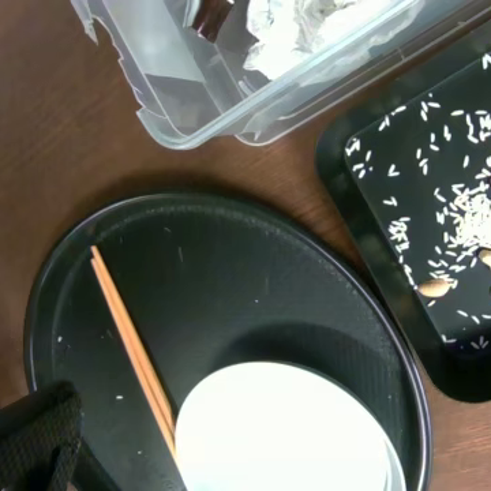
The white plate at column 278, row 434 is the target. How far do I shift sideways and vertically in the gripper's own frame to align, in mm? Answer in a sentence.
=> The in-plane displacement from the gripper axis to the white plate at column 278, row 434 amounts to 8 mm left and 208 mm down.
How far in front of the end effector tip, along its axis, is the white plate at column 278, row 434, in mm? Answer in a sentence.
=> Measured along the approach axis, the fingertips are short of the white plate at column 278, row 434 by 182 mm.
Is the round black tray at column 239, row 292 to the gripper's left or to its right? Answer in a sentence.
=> With respect to the fingers, the round black tray at column 239, row 292 is located on the left.
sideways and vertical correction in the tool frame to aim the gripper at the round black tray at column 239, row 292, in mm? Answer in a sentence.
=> In gripper coordinates, pointing the fingers straight at the round black tray at column 239, row 292 calls for a shift of 39 mm left and 103 mm down.
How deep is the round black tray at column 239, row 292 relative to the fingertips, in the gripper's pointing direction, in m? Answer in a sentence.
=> Counting only the direction the gripper points, the round black tray at column 239, row 292 is ahead of the jaw tips by 0.221 m.
